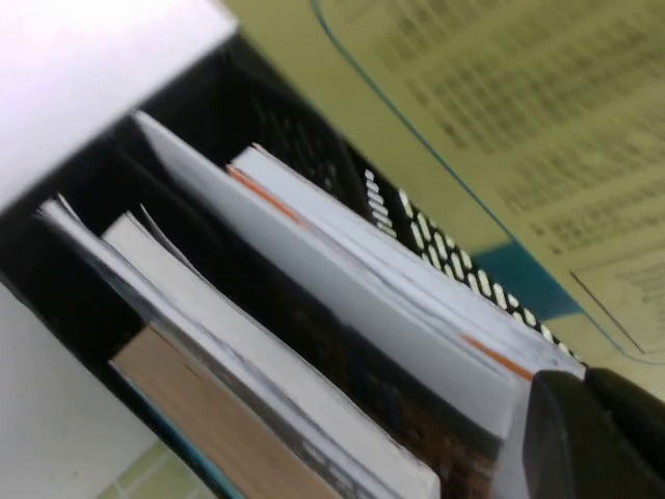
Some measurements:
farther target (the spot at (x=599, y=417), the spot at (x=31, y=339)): The spot at (x=31, y=339).
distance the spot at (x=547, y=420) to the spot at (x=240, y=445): 17.6 centimeters.
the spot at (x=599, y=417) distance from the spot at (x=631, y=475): 1.5 centimeters.
